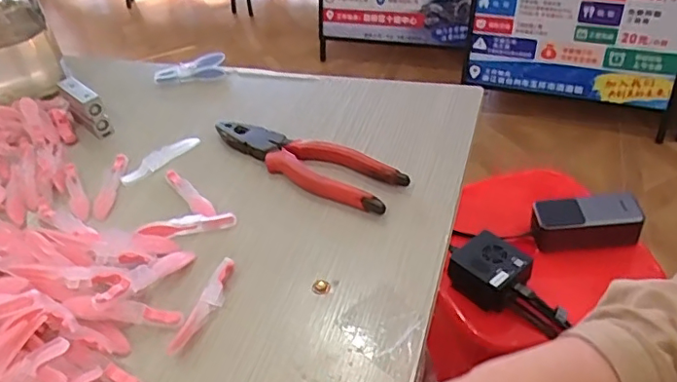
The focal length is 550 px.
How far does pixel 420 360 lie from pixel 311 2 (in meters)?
2.39

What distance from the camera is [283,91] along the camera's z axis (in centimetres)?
56.9

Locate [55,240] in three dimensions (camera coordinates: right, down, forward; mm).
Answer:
(-204, 35, 399)

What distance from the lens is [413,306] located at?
0.35 metres

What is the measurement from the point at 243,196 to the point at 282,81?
0.17 metres

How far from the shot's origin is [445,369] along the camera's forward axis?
684 mm

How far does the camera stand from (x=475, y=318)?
667 mm

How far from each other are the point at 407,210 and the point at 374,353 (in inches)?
4.92

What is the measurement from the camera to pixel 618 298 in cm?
33.9

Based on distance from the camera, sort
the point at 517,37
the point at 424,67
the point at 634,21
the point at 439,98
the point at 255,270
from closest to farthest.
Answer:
1. the point at 255,270
2. the point at 439,98
3. the point at 634,21
4. the point at 517,37
5. the point at 424,67

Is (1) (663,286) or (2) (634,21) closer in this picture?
(1) (663,286)

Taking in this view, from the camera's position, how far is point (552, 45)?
1615mm

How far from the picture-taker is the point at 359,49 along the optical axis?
6.913 feet

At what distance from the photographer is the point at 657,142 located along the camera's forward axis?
160.4 centimetres

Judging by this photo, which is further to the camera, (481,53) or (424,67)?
(424,67)

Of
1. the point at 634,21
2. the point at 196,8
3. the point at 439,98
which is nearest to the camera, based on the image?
the point at 439,98

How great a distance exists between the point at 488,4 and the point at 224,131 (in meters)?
1.33

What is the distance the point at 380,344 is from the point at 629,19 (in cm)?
149.5

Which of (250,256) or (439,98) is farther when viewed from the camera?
(439,98)

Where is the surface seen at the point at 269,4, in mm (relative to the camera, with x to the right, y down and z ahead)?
(-308, -837, 2488)

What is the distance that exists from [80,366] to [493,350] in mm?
452

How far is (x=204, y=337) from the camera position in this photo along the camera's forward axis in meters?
0.35

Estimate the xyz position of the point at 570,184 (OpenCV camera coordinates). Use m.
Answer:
(0.349, -0.010, 0.834)
